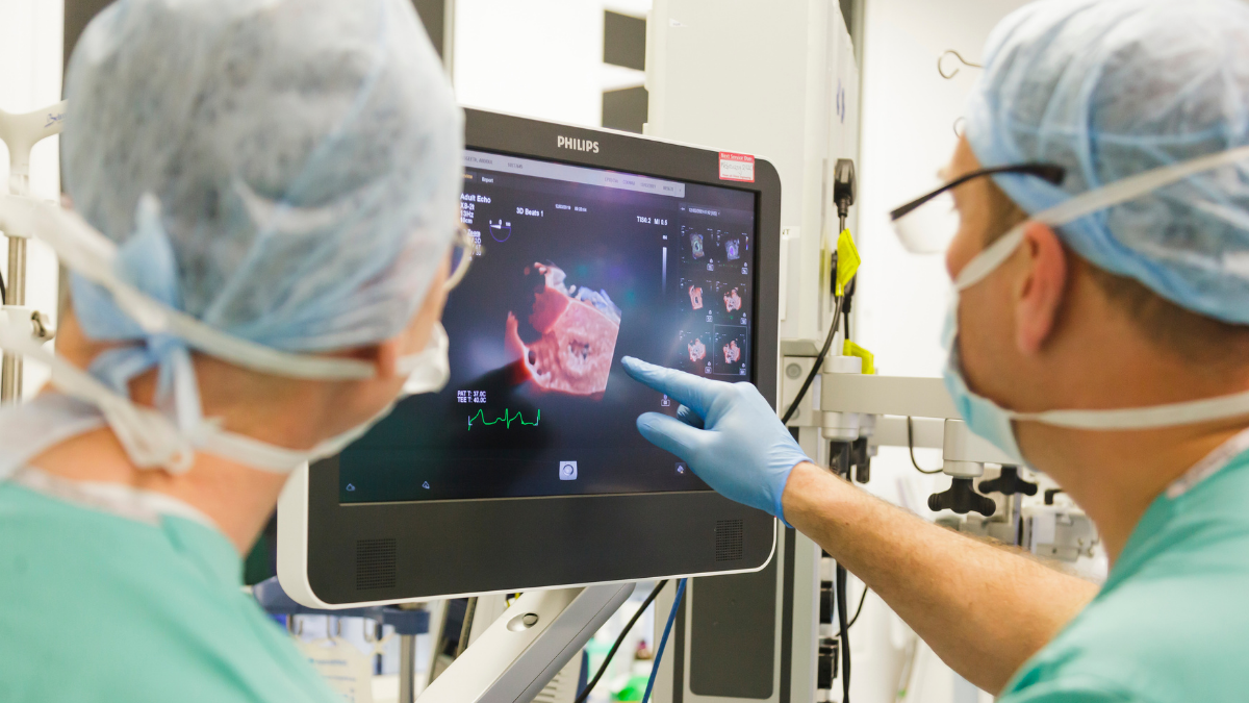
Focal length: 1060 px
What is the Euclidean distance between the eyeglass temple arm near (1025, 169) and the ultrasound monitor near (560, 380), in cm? 42.8 cm
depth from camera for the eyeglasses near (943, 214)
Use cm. 73.4 cm
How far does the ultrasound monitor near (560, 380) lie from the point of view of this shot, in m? 0.922 m
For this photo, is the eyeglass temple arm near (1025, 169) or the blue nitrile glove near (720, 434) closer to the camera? The eyeglass temple arm
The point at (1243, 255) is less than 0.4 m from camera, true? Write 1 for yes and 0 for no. 0
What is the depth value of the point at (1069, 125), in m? 0.633 m
